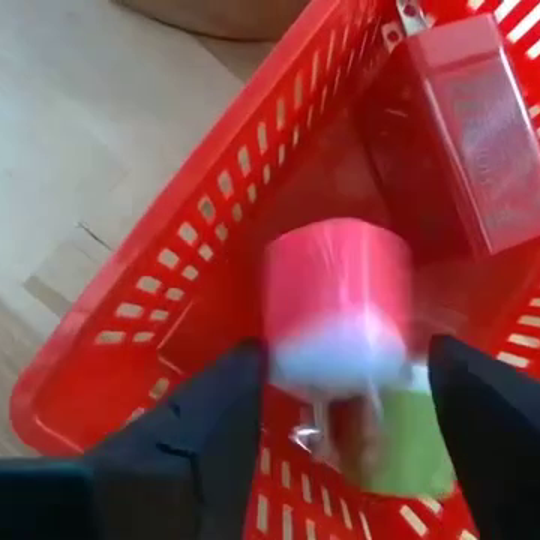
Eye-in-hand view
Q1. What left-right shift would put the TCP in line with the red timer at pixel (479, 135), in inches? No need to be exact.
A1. right: 1 in

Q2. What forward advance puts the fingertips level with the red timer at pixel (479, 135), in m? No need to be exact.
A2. 0.02 m

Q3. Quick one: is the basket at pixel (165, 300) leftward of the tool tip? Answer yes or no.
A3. yes

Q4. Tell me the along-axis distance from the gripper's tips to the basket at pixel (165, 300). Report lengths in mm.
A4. 17 mm

